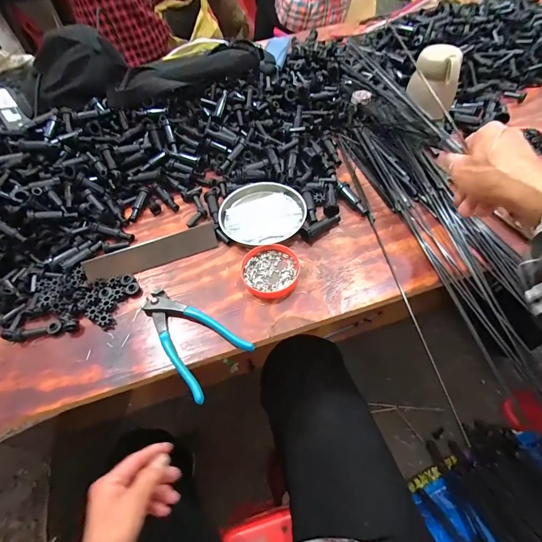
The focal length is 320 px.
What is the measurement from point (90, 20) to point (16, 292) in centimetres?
153.8

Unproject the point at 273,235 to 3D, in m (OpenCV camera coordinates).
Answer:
(0.004, -0.054, 0.488)

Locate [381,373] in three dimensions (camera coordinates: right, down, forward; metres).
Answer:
(0.391, 0.363, 1.124)

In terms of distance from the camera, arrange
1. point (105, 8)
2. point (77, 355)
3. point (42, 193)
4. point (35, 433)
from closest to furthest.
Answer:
1. point (77, 355)
2. point (42, 193)
3. point (35, 433)
4. point (105, 8)

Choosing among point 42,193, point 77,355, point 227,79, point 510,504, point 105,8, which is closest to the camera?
point 77,355

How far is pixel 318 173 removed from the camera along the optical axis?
544mm

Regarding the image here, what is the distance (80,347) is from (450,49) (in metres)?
0.698

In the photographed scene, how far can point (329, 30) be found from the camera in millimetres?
971

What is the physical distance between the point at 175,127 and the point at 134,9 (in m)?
1.263

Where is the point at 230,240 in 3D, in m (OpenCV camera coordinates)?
(-0.062, -0.047, 0.487)

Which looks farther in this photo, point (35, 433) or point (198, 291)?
point (35, 433)

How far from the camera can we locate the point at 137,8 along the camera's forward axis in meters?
1.423

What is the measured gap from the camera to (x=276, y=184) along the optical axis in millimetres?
535

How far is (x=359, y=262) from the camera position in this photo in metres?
0.451

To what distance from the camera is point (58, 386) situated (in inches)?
15.12

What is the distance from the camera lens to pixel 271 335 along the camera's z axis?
1.295 feet

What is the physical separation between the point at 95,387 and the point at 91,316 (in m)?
0.097

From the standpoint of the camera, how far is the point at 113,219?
20.31 inches

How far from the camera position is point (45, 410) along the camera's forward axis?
1.211 feet

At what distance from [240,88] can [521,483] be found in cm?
119.0

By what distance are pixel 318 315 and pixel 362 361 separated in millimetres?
847

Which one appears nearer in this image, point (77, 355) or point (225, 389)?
point (77, 355)

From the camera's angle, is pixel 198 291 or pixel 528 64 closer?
pixel 198 291
